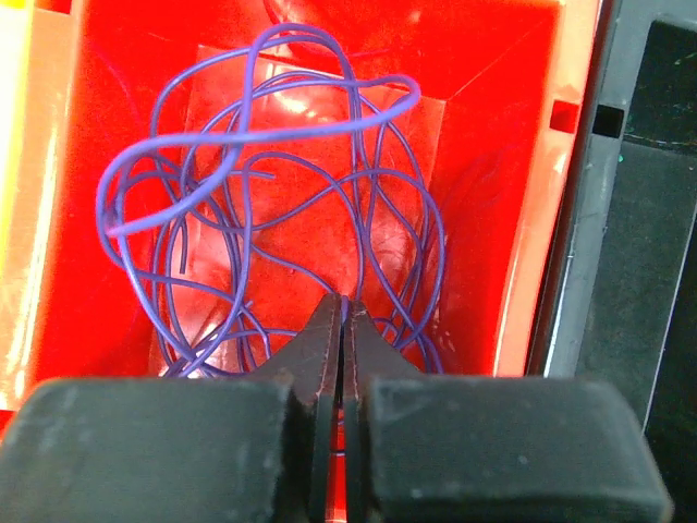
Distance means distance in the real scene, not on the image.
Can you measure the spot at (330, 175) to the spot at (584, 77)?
Close to 9.3cm.
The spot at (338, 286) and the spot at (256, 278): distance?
roughly 3.2cm
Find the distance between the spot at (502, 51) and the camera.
About 12.0cm from the camera.
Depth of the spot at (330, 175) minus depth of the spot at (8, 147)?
It's 7.8cm farther away.
